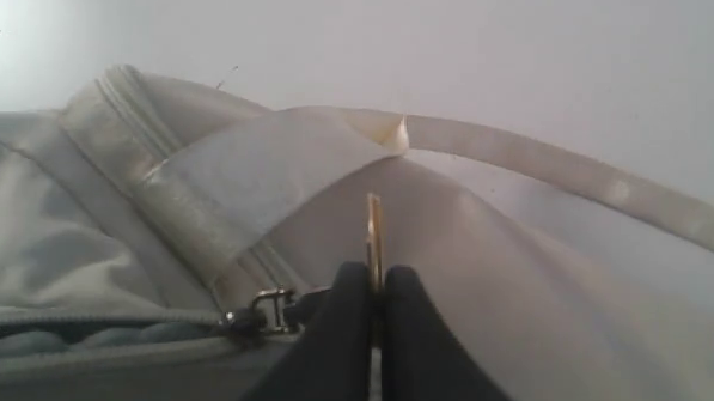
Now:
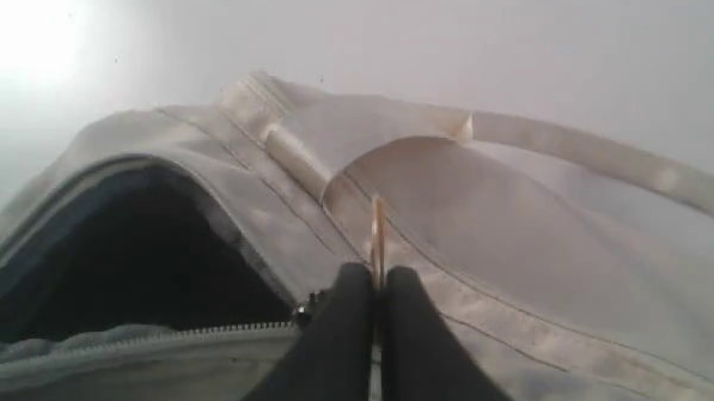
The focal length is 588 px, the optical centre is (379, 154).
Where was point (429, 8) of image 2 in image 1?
out of view
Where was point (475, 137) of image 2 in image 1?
[412, 145]
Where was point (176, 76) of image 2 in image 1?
[68, 54]
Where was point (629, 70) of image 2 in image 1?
[581, 77]
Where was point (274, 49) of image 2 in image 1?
[186, 30]
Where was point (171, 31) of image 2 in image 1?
[68, 3]
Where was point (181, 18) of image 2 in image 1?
out of view
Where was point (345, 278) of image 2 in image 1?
on the gripper
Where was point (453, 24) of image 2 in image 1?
[391, 15]
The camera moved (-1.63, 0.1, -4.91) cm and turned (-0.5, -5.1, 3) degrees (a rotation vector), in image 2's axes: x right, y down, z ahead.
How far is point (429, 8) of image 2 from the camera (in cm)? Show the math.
In image 1: out of view, so can't triangulate
Depth ≈ 41.6 cm
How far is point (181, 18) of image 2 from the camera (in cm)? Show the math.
In image 1: out of view, so can't triangulate
Depth ≈ 49.8 cm
